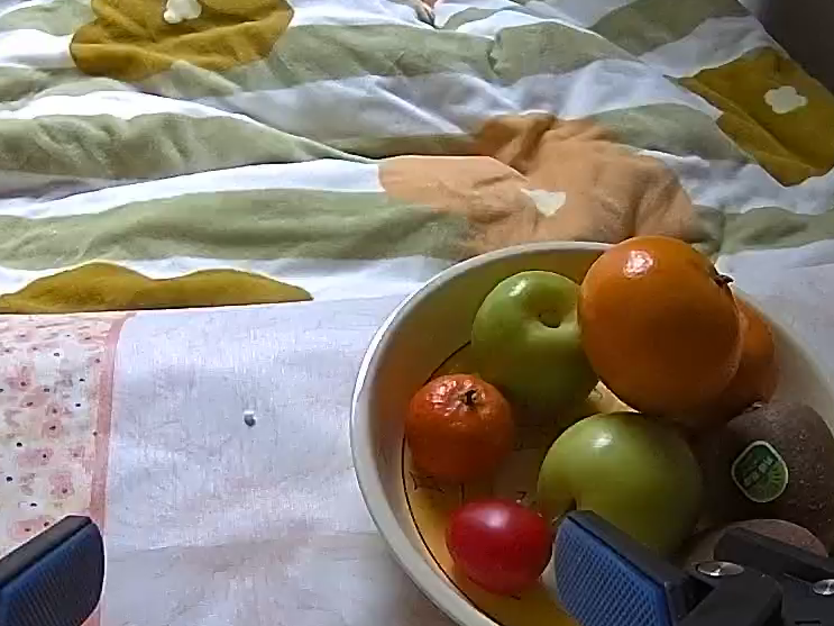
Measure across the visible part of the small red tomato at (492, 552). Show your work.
Actual size ≈ 2.8 cm
Edge pixels: (477, 583), (517, 504)
Size in the image = √((517 - 477)² + (583 - 504)²) = 89 px
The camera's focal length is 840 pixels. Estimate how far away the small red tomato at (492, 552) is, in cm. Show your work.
Depth = focal length × actual size / size in the image = 840 × 2.8 / 89 = 26.4 cm
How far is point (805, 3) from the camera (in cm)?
109.4
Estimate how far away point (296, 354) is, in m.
0.350
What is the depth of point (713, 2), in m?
0.933
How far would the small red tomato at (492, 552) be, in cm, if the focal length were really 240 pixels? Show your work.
Depth = focal length × actual size / size in the image = 240 × 2.8 / 89 = 7.6 cm
